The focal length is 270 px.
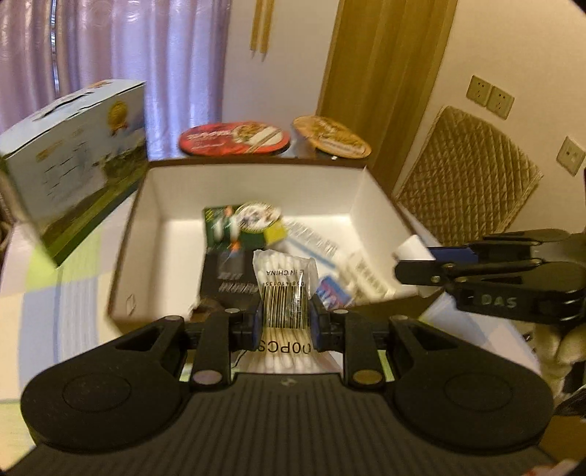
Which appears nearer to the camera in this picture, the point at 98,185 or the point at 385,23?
the point at 98,185

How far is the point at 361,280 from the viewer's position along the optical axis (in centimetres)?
35.3

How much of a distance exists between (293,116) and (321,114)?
131mm

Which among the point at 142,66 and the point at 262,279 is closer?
the point at 262,279

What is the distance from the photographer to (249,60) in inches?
36.47

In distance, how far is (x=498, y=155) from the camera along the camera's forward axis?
647 mm

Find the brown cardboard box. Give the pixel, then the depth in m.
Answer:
(253, 179), 0.411 m

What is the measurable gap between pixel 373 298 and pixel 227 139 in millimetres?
365

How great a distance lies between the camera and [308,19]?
585 mm

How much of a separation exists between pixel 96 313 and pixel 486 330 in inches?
24.00

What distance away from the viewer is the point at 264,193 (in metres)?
0.434

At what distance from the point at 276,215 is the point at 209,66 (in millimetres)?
1123

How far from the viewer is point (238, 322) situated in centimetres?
10.3

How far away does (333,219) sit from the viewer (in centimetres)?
49.7

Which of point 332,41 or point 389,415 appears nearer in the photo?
point 389,415

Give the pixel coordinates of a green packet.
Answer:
(242, 223)

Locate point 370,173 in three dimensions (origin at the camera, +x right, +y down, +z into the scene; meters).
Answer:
(0.134, -0.098, 0.425)

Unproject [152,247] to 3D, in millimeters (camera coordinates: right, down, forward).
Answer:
(-198, 21, 365)

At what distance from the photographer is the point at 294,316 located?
138 mm
